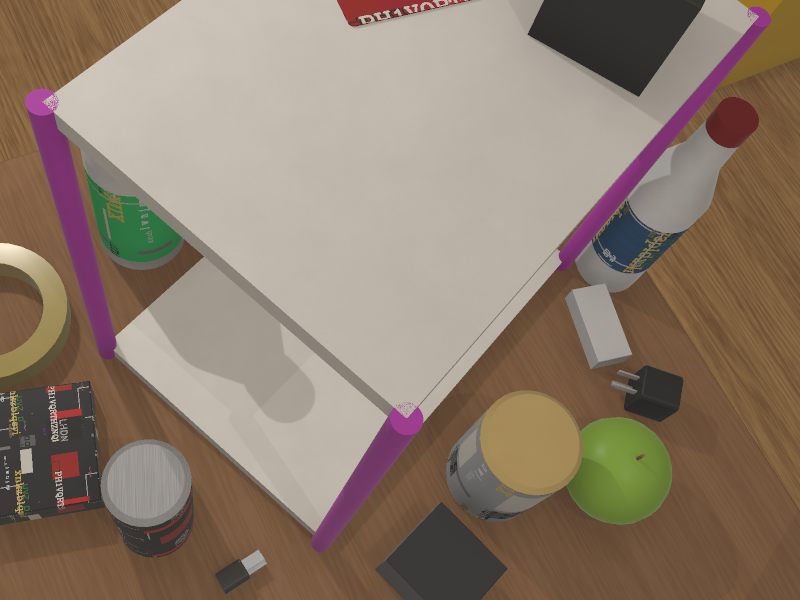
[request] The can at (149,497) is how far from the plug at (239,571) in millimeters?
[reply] 136 mm
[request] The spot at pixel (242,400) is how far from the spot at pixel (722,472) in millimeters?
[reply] 400 mm
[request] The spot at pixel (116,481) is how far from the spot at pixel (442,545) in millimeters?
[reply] 235 mm
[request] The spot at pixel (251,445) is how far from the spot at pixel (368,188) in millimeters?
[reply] 322 mm
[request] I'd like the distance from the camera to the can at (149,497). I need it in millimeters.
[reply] 562 mm
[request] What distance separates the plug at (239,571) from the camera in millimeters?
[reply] 670 mm
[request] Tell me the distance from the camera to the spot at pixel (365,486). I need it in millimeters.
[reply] 495 mm
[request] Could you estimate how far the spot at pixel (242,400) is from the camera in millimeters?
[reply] 719 mm
